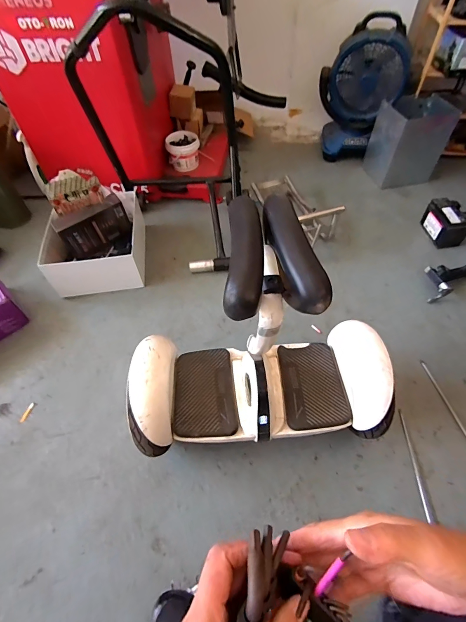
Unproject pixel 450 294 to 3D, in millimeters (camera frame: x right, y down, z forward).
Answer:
(696, -53, 1013)

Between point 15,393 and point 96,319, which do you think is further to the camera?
point 96,319

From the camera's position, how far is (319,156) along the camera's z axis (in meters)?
1.518

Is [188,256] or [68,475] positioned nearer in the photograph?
[68,475]

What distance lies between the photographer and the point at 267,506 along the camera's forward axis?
0.701m

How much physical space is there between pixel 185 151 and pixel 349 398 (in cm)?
117.1

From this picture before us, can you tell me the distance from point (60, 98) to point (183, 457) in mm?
1258

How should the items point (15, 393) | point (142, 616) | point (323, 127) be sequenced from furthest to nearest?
point (323, 127), point (15, 393), point (142, 616)

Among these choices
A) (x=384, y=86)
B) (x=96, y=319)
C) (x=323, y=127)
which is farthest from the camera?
(x=323, y=127)

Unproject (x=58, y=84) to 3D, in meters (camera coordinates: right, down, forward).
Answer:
(-0.593, -0.769, 1.076)

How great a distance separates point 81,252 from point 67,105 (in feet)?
1.844

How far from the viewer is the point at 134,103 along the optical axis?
43.31 inches

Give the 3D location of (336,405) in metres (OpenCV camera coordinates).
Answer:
(0.221, 0.203, 0.679)

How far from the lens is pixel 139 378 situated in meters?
0.610

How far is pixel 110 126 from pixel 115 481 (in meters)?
1.184

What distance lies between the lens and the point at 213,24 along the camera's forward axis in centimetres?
124.2

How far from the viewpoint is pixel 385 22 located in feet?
3.900

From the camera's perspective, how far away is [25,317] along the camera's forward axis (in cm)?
101.3

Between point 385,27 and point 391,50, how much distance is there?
0.249 feet

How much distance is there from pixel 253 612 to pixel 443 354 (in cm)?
90.1

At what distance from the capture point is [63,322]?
3.332 feet

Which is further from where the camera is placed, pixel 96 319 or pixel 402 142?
pixel 402 142

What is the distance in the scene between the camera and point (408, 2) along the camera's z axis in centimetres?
124.3
